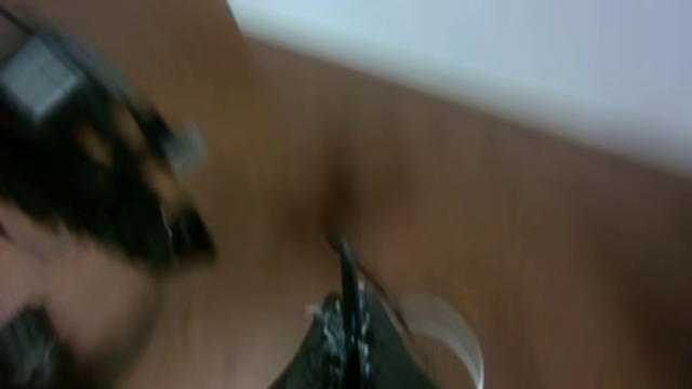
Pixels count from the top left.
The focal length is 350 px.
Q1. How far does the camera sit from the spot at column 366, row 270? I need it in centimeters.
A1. 46.8 cm

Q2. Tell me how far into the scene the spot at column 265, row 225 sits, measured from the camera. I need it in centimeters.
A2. 54.7 cm

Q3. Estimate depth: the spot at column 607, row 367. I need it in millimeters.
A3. 350 mm

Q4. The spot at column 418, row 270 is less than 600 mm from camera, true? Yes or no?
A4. Yes

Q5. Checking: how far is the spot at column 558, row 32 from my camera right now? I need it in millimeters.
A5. 435 mm

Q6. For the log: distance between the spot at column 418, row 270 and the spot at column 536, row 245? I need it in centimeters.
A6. 14.6 cm

